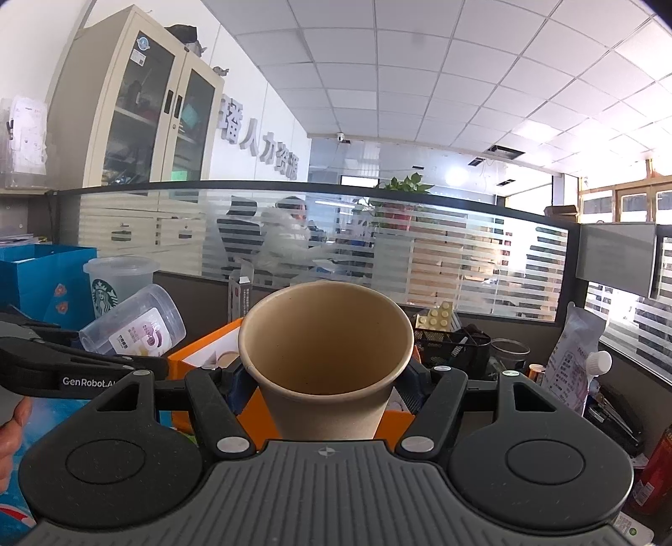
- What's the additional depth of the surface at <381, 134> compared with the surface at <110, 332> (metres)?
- Roughly 4.26 m.
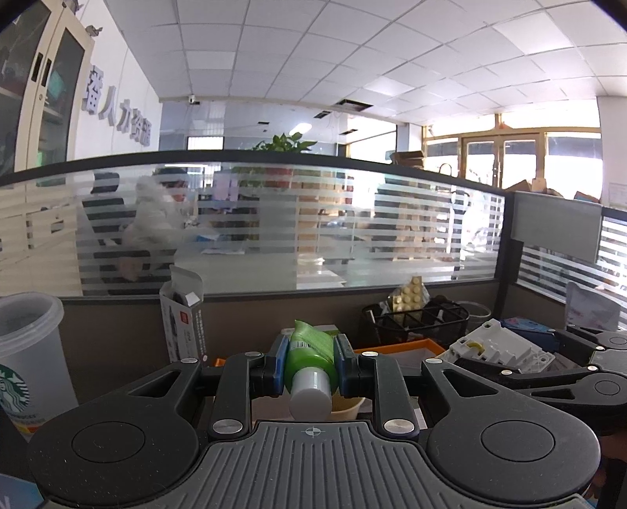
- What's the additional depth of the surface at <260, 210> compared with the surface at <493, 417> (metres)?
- Roughly 0.36 m.
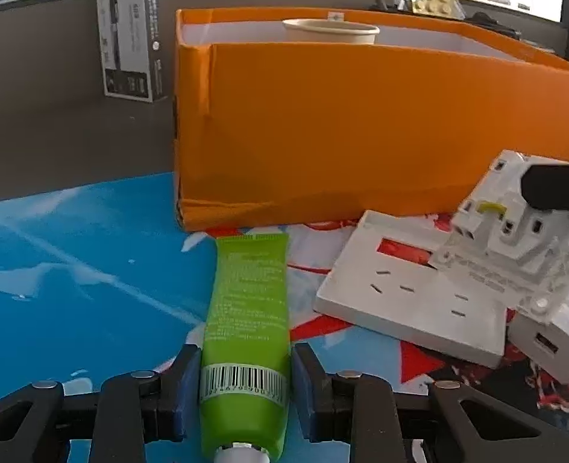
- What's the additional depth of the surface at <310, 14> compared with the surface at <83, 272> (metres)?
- Roughly 0.16 m.
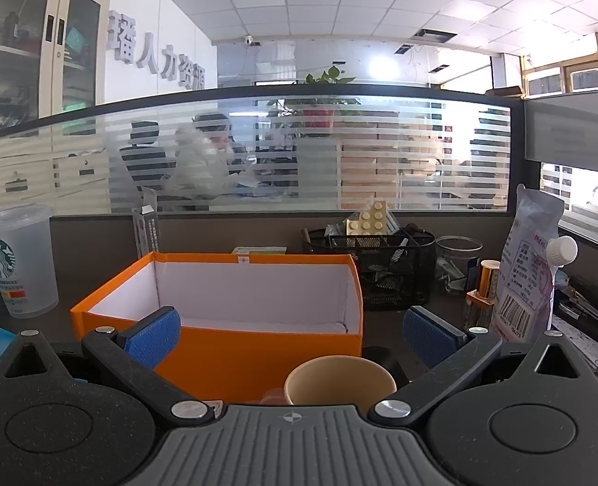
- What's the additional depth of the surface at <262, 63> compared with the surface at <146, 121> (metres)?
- Roughly 4.04 m.
